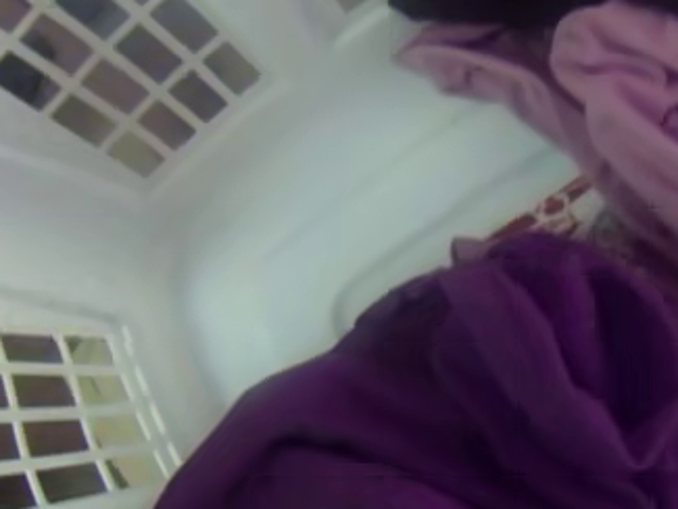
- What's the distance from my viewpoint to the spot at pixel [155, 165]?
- 0.363 m.
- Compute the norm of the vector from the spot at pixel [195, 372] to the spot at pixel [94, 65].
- 0.158 m.
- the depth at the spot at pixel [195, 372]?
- 0.361 m.
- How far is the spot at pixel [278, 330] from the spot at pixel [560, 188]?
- 0.149 m.
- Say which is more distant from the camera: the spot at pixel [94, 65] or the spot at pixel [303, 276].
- The spot at pixel [303, 276].
